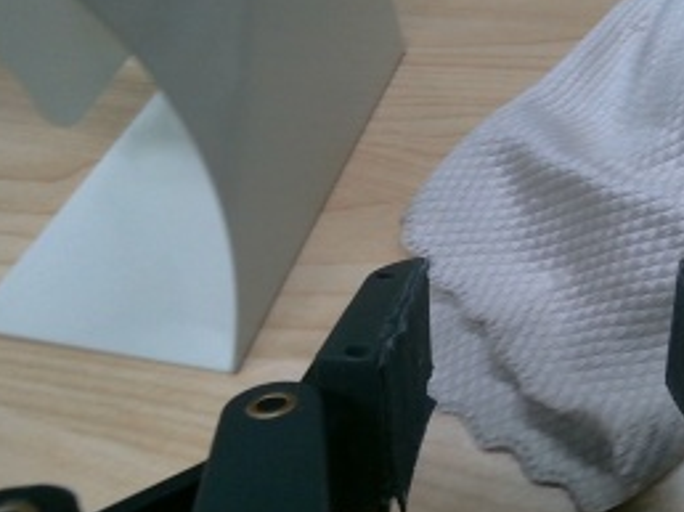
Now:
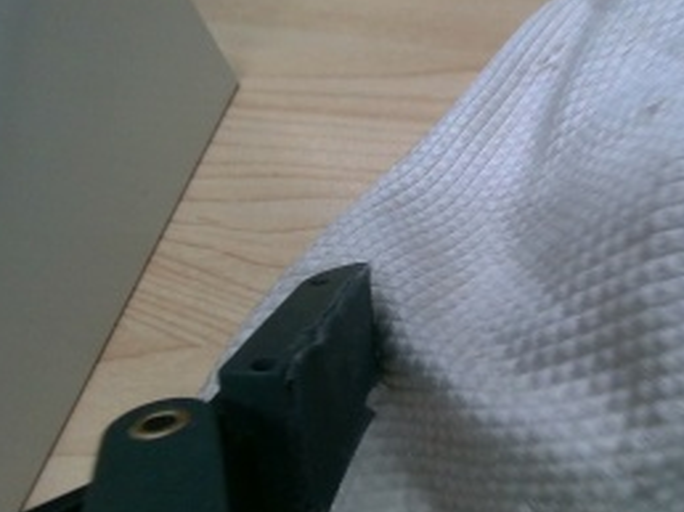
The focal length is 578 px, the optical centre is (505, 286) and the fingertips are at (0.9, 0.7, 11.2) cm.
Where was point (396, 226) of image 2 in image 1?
[535, 117]
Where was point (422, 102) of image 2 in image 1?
[541, 59]
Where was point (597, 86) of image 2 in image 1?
[679, 24]
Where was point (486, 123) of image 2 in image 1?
[594, 63]
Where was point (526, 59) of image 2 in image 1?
[621, 25]
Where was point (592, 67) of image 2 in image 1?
[673, 16]
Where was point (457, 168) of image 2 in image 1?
[574, 90]
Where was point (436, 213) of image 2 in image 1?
[563, 112]
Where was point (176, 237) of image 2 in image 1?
[368, 141]
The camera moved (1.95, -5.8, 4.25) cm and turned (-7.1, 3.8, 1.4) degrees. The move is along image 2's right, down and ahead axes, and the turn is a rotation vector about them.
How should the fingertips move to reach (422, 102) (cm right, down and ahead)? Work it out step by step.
Same point in image 1: (541, 59)
Lens distortion: small
Corrected for the turn = (541, 59) rotated by (7.1, -3.8, -1.4) degrees = (497, -28)
Parallax in y = -28 - 102 = -130 px
Pixels from centre = -28 - 286 = -314 px
Depth = (focal length * move down - pixels from centre * move ahead) / parallax = (578 * (-5.8) - (-314) * 4.25) / (-130) = (-3352.4 - (-1334.5)) / (-130) = -2017.9 / (-130) = 15.5 cm
Right of the camera = (x - centre x) * depth / focal length = (422 - 505) * 15.5 / 578 = -2.2 cm
Down from the camera = (y - centre y) * depth / focal length = (102 - 286) * 15.5 / 578 = -4.9 cm
Offset = (right, down, depth) - fingertips = (-2.2, -4.9, 15.5) - (0.9, 0.7, 11.2) = (-3.1, -5.6, 4.3) cm
Between the fingers? no
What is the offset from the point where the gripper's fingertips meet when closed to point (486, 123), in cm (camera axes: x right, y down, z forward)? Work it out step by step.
Same point in image 1: (594, 63)
Lens distortion: small
Corrected for the turn = (594, 63) rotated by (7.1, -3.8, -1.4) degrees = (552, -23)
Parallax in y = -23 - 123 = -146 px
Pixels from centre = -23 - 286 = -309 px
Depth = (focal length * move down - pixels from centre * move ahead) / parallax = (578 * (-5.8) - (-309) * 4.25) / (-146) = (-3352.4 - (-1313.25)) / (-146) = -2039.15 / (-146) = 14.0 cm
Right of the camera = (x - centre x) * depth / focal length = (486 - 505) * 14.0 / 578 = -0.5 cm
Down from the camera = (y - centre y) * depth / focal length = (123 - 286) * 14.0 / 578 = -3.9 cm
Offset = (right, down, depth) - fingertips = (-0.5, -3.9, 14.0) - (0.9, 0.7, 11.2) = (-1.4, -4.6, 2.8) cm
Between the fingers? no
